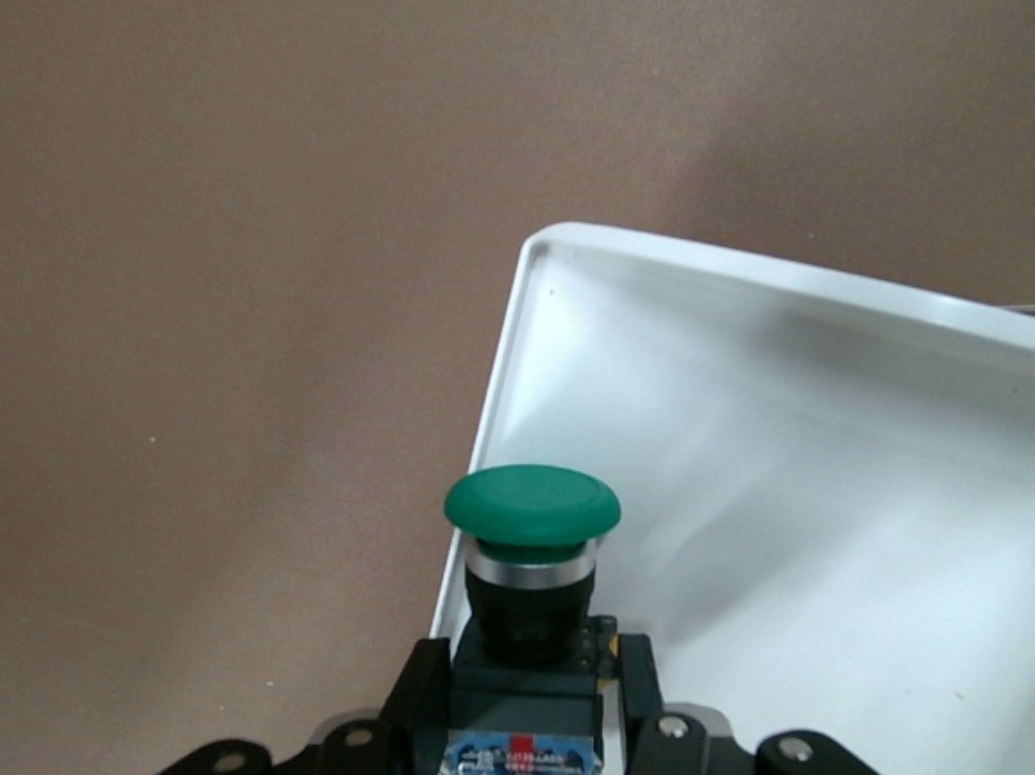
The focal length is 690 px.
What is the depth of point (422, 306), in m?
0.250
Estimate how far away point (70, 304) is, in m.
0.258
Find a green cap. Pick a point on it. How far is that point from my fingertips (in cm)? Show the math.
Where the fingertips would meet: at (530, 672), depth ≈ 16.4 cm
Green cap: at (519, 508), depth ≈ 14.7 cm
Forward = object depth - fingertip depth = 14.7 - 16.4 = -1.7 cm
Right of the fingertips ≈ -0.1 cm
Down from the fingertips ≈ -4.1 cm
Straight-line distance = sqrt(forward^2 + right^2 + down^2) = sqrt((-1.7)^2 + (-0.1)^2 + (-4.1)^2) = 4.4 cm
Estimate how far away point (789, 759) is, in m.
0.105
